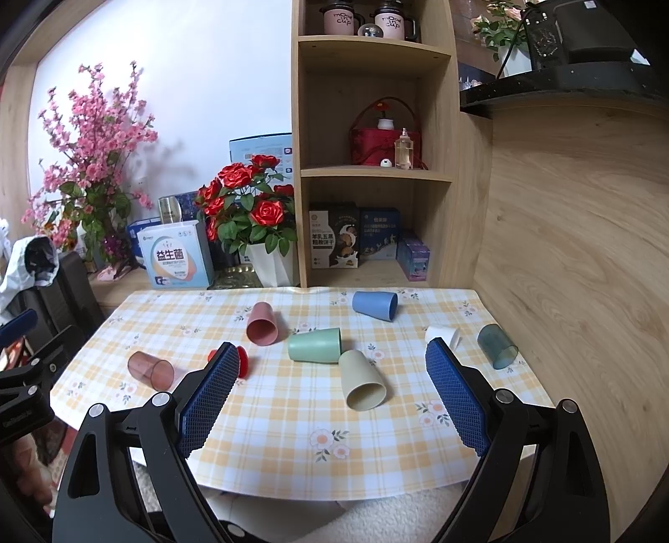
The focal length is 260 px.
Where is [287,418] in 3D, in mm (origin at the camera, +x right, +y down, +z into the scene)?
(-75, 244, 398)

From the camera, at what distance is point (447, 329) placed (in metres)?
0.514

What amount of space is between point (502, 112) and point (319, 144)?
2.149 feet

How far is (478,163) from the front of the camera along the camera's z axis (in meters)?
0.590

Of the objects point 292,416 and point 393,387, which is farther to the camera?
point 393,387

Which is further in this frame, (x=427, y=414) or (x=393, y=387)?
(x=393, y=387)

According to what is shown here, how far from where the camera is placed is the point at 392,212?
37.65 inches

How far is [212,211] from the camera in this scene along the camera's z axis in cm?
59.5

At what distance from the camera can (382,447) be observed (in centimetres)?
34.3

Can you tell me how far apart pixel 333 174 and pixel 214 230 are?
36.3 cm

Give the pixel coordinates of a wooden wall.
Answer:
(585, 250)

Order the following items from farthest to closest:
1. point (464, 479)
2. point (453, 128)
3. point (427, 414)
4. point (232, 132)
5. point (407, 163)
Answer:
point (232, 132), point (407, 163), point (453, 128), point (427, 414), point (464, 479)

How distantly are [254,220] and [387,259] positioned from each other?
0.604 m

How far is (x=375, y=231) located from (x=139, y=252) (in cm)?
109.9

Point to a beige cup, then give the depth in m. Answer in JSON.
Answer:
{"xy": [361, 381], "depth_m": 0.394}

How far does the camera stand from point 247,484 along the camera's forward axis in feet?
0.914

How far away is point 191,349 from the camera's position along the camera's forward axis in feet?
1.784

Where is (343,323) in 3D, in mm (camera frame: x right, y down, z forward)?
(33, 114, 645)

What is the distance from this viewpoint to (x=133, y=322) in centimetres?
61.9
